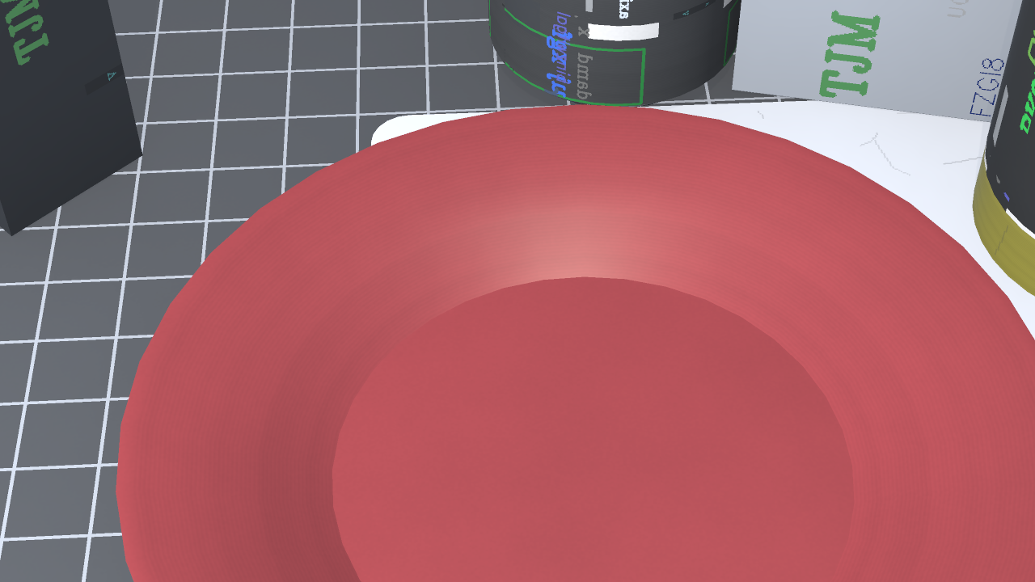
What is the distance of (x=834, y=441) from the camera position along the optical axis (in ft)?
1.159

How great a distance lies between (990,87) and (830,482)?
119 mm

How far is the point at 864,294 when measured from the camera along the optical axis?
369mm

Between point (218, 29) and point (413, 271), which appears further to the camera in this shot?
point (218, 29)

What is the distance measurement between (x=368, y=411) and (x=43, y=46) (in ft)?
0.347

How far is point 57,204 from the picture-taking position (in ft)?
1.328

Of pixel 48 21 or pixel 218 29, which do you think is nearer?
pixel 48 21

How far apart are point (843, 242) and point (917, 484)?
0.198ft

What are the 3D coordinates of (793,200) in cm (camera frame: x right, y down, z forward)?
(6.0, -2.0, 38.4)

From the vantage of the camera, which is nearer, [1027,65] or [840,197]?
[1027,65]

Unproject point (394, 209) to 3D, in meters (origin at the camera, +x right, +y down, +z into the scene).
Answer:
(-0.027, -0.018, 0.384)

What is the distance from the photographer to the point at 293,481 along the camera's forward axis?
344 mm

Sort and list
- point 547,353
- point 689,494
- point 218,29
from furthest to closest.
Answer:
point 218,29, point 547,353, point 689,494

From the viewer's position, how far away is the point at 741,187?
15.25 inches

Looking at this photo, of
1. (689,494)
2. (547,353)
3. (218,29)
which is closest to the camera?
(689,494)

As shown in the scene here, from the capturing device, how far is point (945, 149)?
41.6 cm

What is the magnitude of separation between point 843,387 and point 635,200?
0.209 ft

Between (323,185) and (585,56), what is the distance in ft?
0.232

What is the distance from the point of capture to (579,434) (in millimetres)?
355

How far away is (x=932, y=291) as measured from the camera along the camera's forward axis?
36.4 cm

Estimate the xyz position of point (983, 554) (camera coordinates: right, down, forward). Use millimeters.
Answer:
(85, 48, 323)

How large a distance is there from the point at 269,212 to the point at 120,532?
0.076 m

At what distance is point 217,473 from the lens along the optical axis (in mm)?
338
